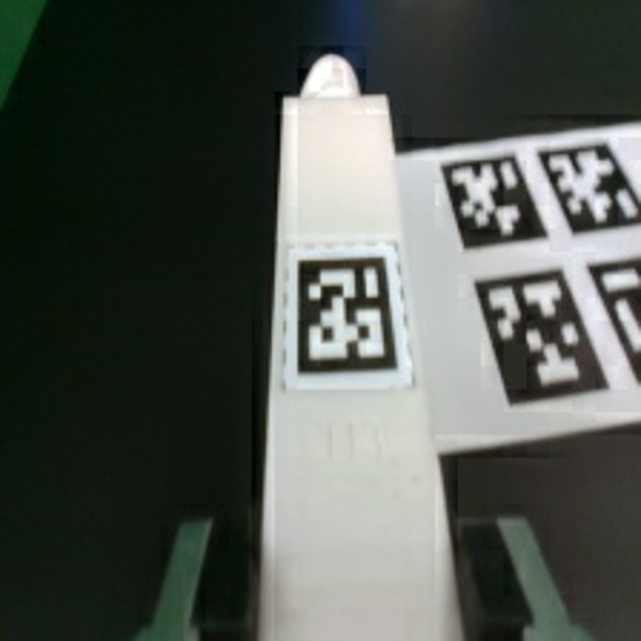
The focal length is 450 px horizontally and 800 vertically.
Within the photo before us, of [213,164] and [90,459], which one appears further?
[213,164]

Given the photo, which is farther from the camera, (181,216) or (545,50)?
(545,50)

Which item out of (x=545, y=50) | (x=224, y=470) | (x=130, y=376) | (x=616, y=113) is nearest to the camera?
(x=224, y=470)

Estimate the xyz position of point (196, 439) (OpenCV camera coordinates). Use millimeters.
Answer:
(-58, 31, 203)

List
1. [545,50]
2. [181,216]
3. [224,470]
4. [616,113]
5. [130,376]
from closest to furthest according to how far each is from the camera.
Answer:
[224,470]
[130,376]
[181,216]
[616,113]
[545,50]

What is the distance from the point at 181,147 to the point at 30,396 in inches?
5.02

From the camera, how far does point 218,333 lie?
0.754 ft

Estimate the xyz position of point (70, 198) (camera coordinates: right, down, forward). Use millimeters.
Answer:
(-157, -40, 279)

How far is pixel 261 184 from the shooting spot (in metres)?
0.281

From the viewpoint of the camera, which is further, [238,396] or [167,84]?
[167,84]

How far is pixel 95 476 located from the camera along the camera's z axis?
0.197m

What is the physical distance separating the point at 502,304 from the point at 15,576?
0.229 meters

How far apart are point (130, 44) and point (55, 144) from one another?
0.086m

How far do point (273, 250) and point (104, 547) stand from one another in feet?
0.390

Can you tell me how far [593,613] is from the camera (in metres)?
0.167

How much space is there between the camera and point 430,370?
0.216m

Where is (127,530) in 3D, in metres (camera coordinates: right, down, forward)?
(-0.081, 0.050, 0.186)

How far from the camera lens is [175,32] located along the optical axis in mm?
371

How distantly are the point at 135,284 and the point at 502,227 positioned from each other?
205 millimetres

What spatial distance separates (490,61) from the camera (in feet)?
1.106

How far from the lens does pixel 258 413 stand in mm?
208

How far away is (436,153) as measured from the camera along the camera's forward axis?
29.1cm

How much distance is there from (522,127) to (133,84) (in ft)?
0.907
